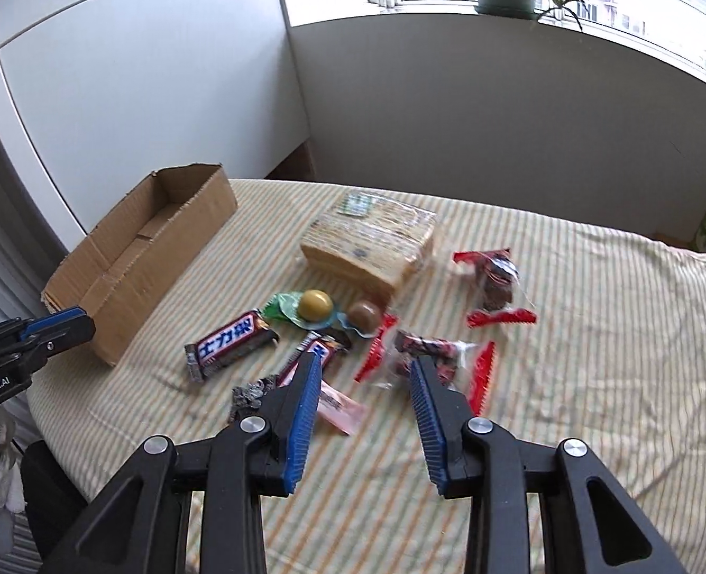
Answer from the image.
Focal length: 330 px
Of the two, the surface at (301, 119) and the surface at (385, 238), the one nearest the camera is the surface at (385, 238).
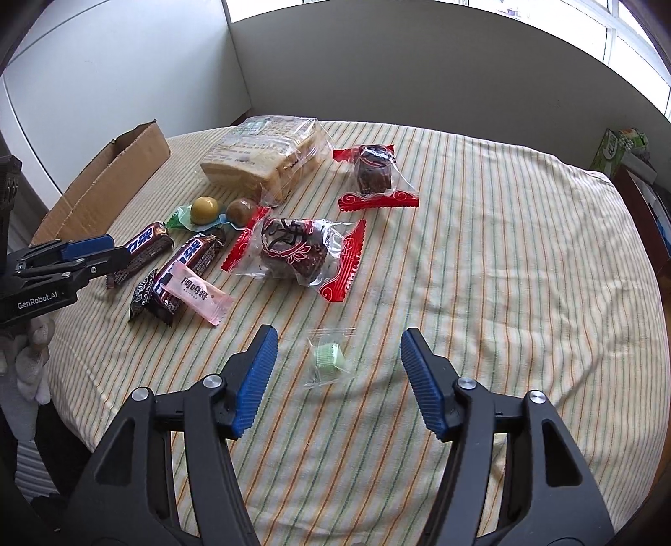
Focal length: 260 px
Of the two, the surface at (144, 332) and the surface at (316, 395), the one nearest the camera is the surface at (316, 395).
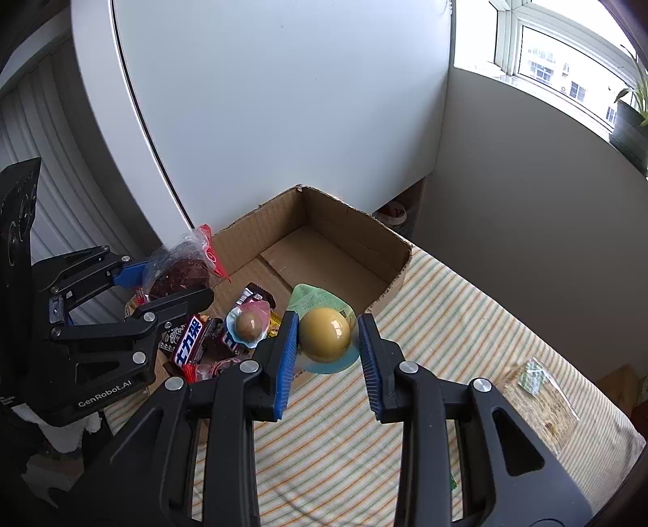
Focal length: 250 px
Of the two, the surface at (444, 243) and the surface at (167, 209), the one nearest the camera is the surface at (167, 209).
